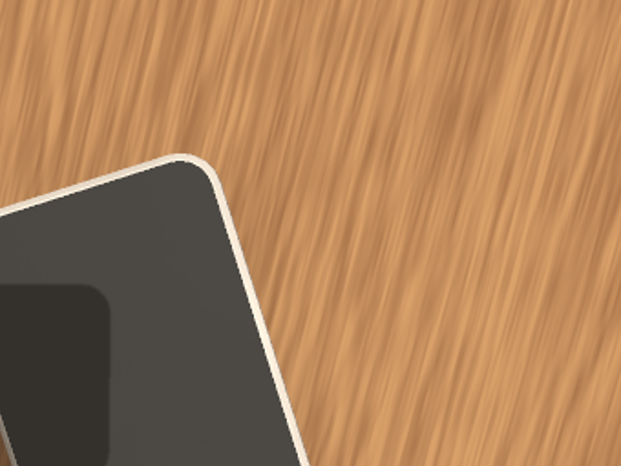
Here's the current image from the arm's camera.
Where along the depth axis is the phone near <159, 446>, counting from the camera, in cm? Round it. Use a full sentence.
The estimated depth of the phone near <159, 446> from the camera is 27cm.

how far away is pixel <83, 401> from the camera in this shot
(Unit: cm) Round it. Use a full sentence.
The range from the camera to pixel <83, 401> is 27cm.

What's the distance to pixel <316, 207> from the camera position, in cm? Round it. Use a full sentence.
The depth of pixel <316, 207> is 28cm.

